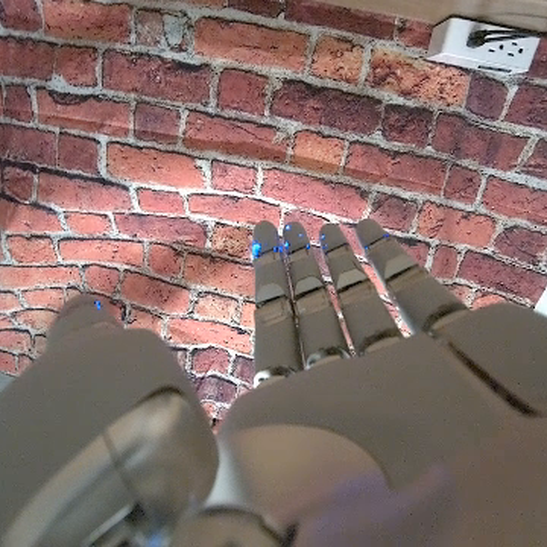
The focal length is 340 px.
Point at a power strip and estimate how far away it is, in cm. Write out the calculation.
Location: (503, 58)
Opposite edges: (432, 36), (532, 56)
Apparent size = sqrt((532 - 432)^2 + (56 - 36)^2) = 102 px
True size ≈ 15.1 cm
Depth = focal length * true size / apparent size = 340 * 15.1 / 102 = 50.3 cm
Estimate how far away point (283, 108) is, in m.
0.573
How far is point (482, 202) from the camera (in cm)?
64.1
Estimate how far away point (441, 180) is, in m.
0.607
